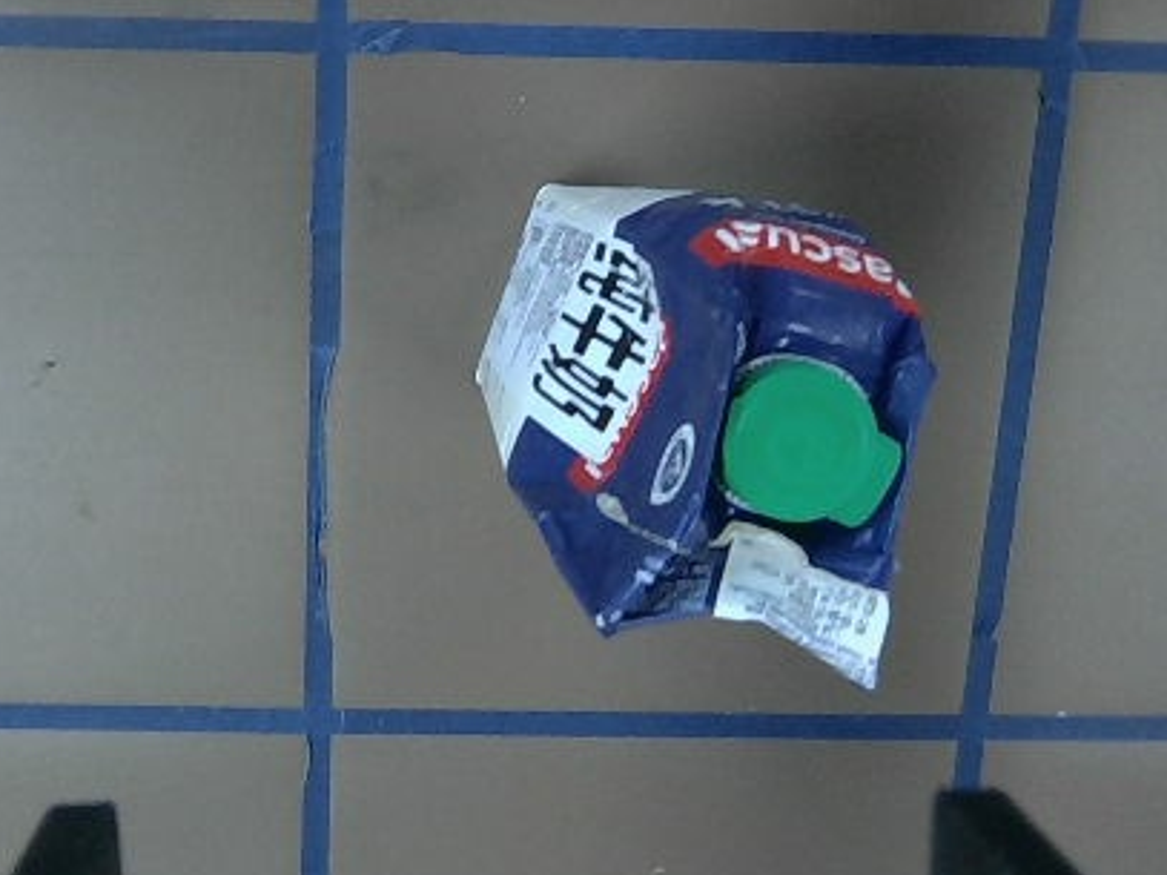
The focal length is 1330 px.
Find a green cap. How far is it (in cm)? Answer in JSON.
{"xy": [810, 457], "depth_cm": 26.0}
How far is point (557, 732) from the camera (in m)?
0.480
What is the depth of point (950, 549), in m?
0.467
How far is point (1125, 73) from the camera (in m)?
0.432
